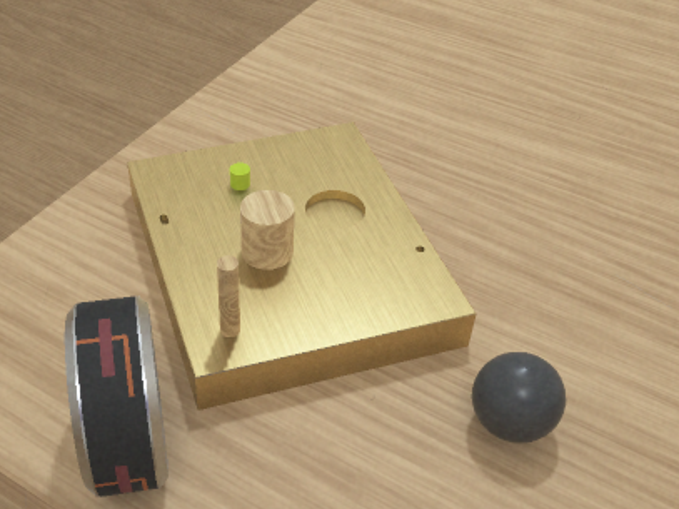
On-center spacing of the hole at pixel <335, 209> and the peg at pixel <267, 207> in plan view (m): 0.053
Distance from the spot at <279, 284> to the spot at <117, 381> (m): 0.137
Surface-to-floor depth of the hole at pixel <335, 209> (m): 0.006
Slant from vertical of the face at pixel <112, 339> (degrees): 83
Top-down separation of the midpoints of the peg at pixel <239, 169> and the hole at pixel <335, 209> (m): 0.059
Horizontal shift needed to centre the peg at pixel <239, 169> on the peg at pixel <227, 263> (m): 0.116
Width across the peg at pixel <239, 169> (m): 0.012
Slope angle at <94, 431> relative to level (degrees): 56
